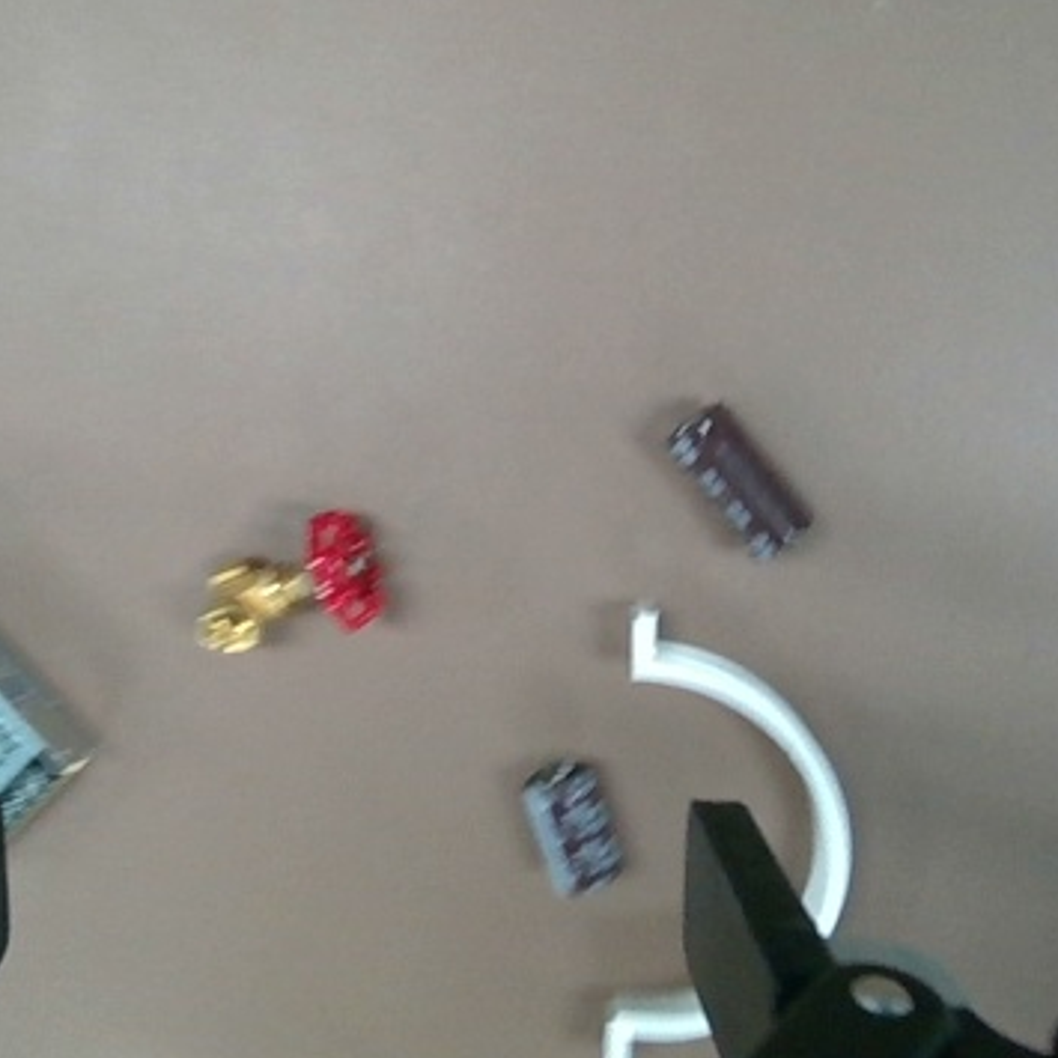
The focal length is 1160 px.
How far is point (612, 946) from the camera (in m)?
0.504
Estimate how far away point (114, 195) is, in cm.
50.7
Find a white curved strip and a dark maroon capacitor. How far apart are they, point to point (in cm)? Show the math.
White curved strip: at (651, 1017), depth ≈ 48.2 cm
Dark maroon capacitor: at (710, 445), depth ≈ 45.8 cm
Offset in the image plane ≈ 24.1 cm
Depth offset = 48.2 - 45.8 = 2.4 cm
Straight-line distance = √(offset in the image plane² + depth offset²) = √(24.1² + 2.4²) = 24.2 cm
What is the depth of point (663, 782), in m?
0.495
